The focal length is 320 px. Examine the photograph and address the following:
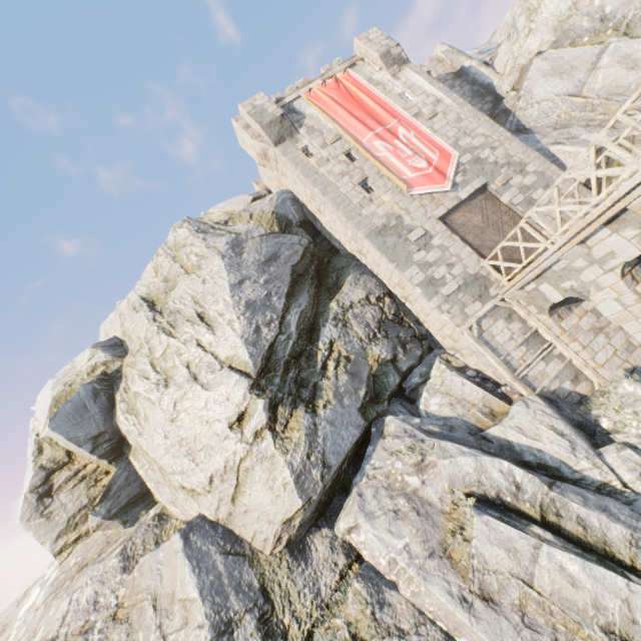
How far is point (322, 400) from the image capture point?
11.2 meters

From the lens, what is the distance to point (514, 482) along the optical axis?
336 inches

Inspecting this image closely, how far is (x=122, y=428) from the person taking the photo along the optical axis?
13875mm

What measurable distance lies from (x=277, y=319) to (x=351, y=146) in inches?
366

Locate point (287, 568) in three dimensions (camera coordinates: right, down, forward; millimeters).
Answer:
(-975, 7426, 9602)

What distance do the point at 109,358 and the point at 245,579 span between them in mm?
11592

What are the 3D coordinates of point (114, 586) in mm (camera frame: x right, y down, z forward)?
(-7029, 9081, 10945)

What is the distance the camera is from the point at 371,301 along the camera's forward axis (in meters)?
14.0

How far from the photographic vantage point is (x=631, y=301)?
8781 mm

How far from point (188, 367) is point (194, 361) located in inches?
14.1

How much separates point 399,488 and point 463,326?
6.12 meters

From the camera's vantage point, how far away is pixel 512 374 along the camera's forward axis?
11.3 meters

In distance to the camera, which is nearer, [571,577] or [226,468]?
[571,577]

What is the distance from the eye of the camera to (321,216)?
15961mm

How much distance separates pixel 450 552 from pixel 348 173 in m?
14.4

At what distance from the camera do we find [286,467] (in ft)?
32.1

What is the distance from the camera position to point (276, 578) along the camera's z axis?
9.48 meters

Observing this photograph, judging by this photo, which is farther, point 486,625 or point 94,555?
point 94,555

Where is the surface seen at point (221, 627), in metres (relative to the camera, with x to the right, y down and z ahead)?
(-2.59, 8.07, 8.43)

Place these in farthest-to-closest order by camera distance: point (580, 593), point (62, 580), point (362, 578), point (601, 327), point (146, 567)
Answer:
point (62, 580) → point (601, 327) → point (146, 567) → point (362, 578) → point (580, 593)

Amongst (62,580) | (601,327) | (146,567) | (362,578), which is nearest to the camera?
(362,578)

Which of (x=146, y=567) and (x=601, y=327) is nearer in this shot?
(x=146, y=567)

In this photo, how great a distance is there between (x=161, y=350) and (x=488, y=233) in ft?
48.2
